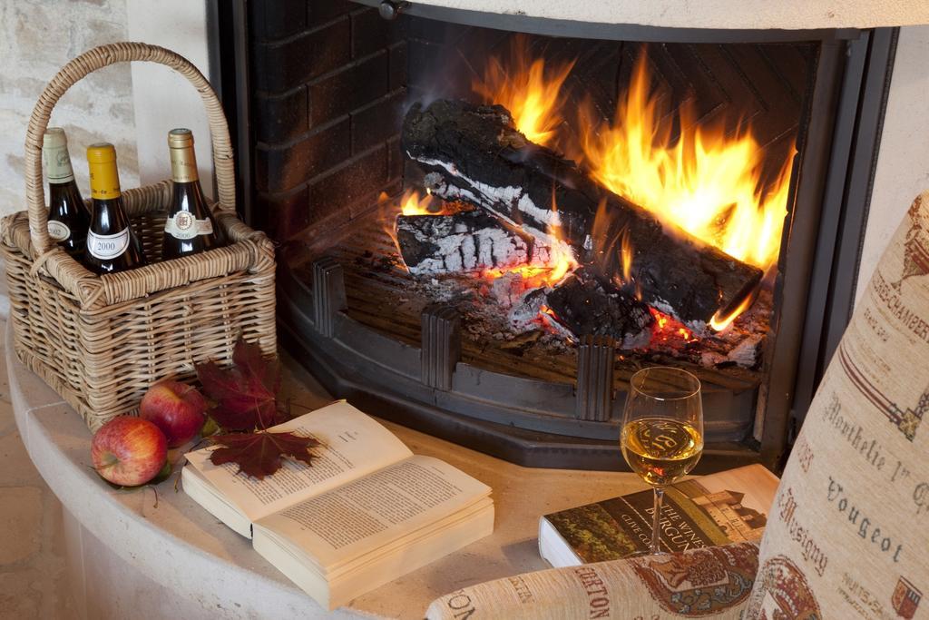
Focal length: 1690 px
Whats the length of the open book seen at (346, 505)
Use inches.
I'd put the open book seen at (346, 505) at 12 in.
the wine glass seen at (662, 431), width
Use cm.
Looks like 7 cm.
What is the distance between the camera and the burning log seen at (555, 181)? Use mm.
Looks like 2012 mm.
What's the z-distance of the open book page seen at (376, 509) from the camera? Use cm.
169 cm, roughly.
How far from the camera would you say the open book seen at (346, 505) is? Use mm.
Maybe 1700 mm.
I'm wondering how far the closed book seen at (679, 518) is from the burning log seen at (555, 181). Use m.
Around 0.49 m, point to point.
